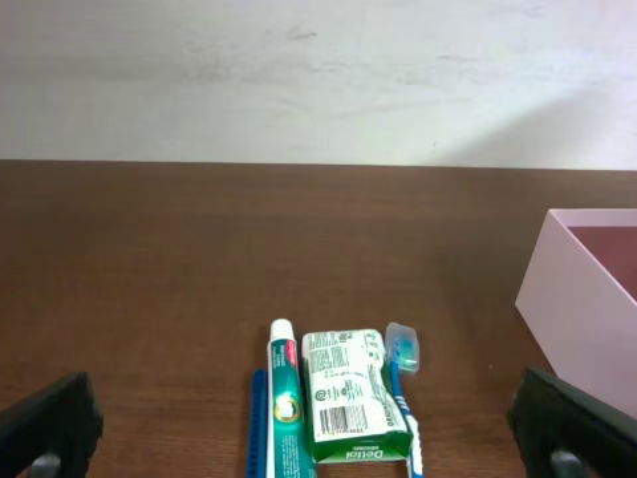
Q1. do i go right to grab the toothbrush?
A1. yes

Q2. sideways move needed to align with the green packet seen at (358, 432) in centimetres? Count right as positive.
A2. 2.8

Q3. how far do I still have to push forward to be even with the green packet
(in centimetres)
A3. 9.4

Q4. Along the gripper's pointing direction, would the toothbrush lie beyond a 8.7 centimetres advance?
A4. yes

